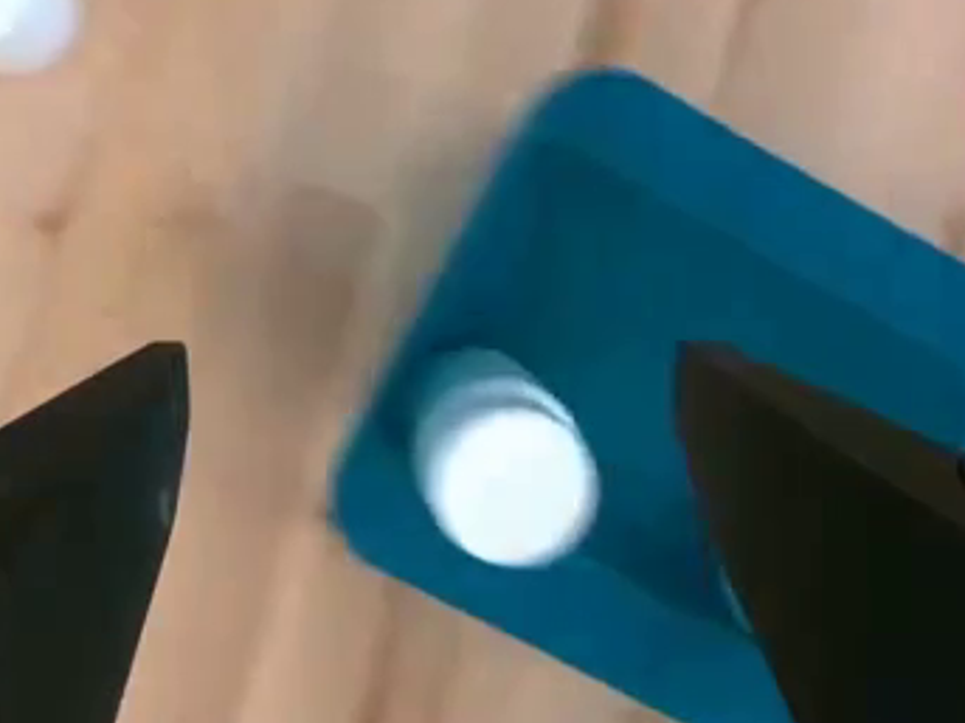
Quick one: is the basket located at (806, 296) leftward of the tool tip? no
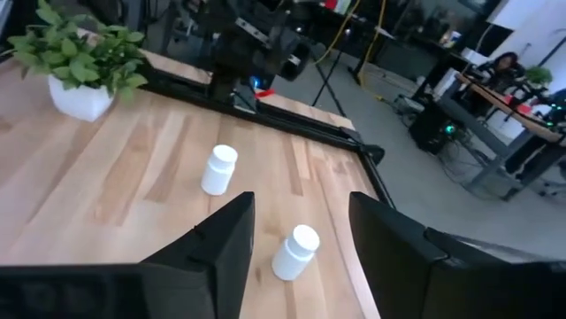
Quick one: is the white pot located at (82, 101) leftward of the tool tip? yes
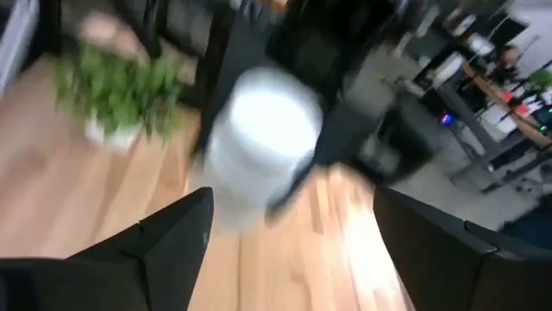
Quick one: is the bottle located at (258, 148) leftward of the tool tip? yes
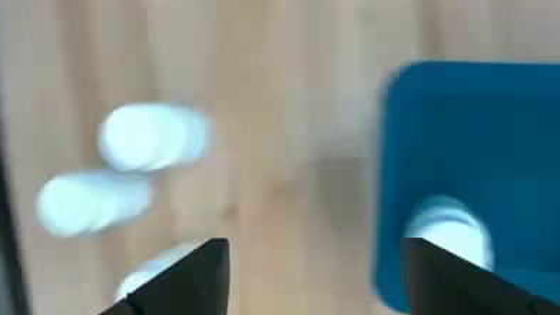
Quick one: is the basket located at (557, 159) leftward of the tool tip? no
